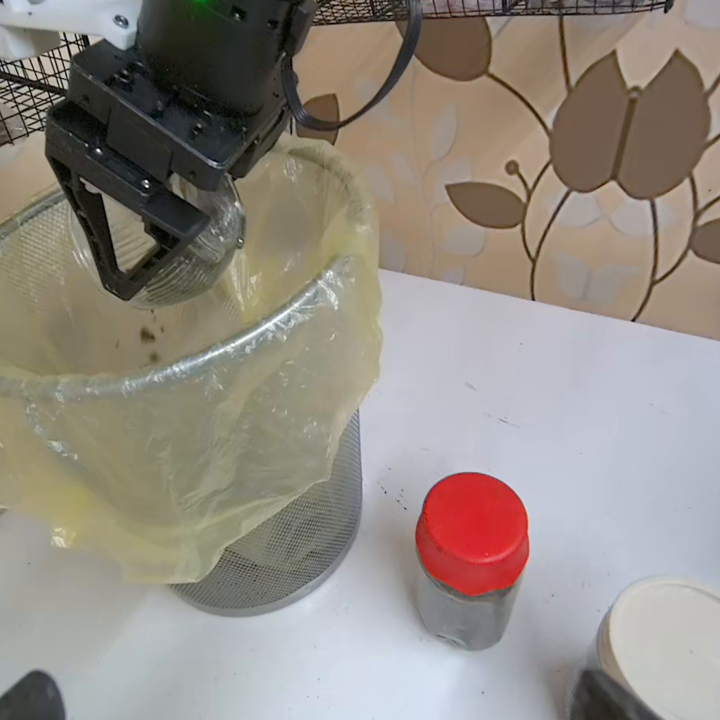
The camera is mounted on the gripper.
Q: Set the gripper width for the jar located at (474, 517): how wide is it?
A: 2.5 inches
